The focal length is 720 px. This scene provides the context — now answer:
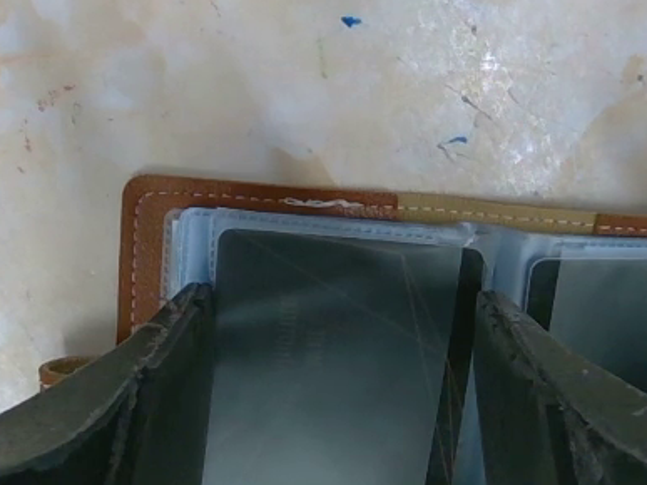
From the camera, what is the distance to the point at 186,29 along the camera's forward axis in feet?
0.476

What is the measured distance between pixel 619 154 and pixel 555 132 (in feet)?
0.054

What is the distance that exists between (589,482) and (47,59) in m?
0.124

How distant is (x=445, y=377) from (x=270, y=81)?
2.91 inches

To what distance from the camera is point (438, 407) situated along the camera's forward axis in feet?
0.525

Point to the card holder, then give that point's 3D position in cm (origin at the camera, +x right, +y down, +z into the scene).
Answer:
[139,251], at (-3.9, 0.2, 15.5)

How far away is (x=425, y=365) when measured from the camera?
158mm

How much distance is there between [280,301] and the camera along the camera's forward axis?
5.99 inches

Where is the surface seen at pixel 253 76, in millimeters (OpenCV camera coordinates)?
(-14, -34, 149)

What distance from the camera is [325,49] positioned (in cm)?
14.9

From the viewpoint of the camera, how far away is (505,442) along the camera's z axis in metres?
0.118

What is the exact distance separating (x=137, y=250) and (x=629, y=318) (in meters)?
0.111

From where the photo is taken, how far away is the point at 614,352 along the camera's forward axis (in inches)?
6.52

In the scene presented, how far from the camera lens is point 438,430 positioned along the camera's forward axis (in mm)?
161

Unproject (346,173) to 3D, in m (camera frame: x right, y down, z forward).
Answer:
(0.005, -0.015, 0.156)

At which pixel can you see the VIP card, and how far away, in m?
(328, 415), 0.159 m
